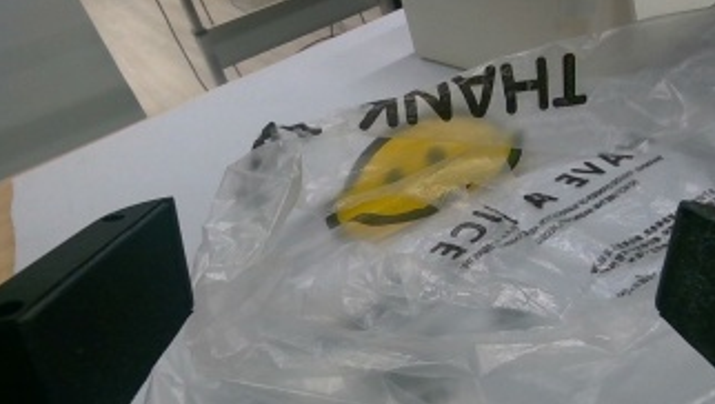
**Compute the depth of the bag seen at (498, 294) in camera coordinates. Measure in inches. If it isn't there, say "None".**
7.5 inches

